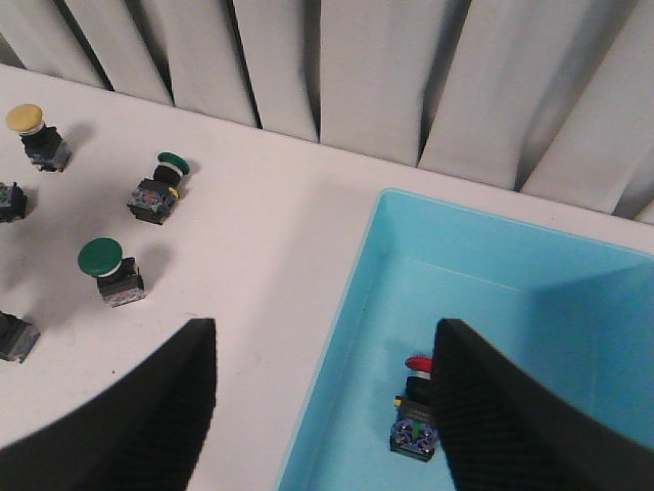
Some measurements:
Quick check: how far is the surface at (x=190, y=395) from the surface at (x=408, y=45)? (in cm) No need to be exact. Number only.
41

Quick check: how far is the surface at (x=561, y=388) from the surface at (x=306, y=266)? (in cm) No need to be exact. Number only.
27

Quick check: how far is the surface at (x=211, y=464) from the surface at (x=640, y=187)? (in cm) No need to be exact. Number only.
49

